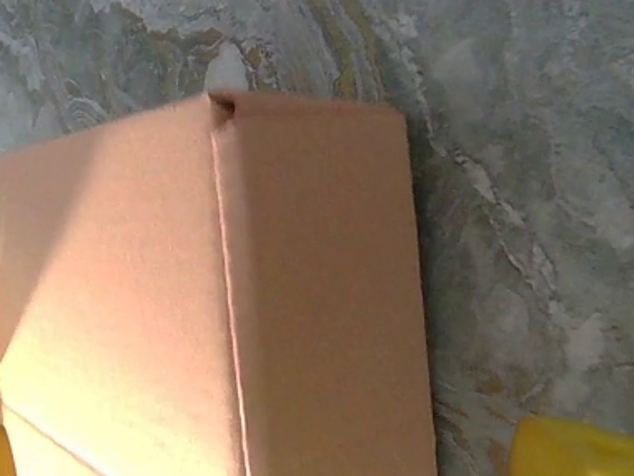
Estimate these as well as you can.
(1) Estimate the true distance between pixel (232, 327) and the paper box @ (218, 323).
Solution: 0.3 centimeters
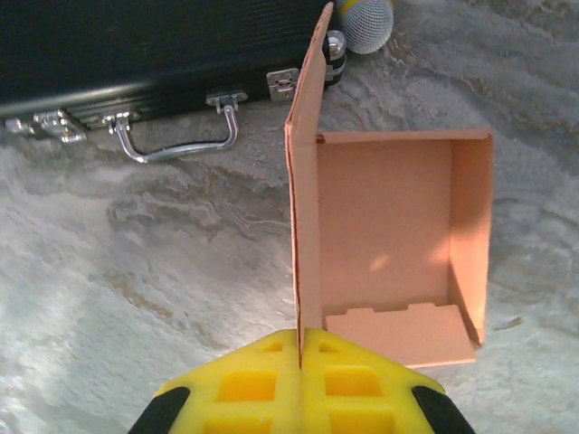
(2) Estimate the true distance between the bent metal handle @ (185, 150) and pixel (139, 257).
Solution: 10.1 centimeters
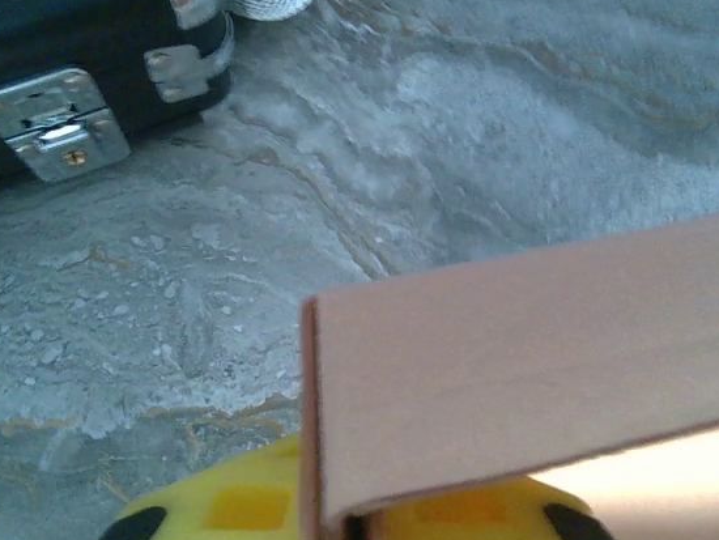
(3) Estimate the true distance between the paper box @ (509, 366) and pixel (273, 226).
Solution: 11.5 centimeters
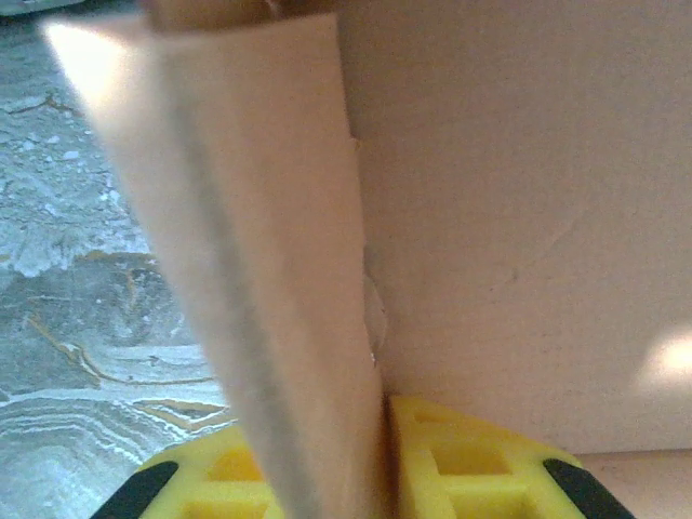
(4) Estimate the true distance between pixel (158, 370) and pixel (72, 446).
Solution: 2.5 centimeters
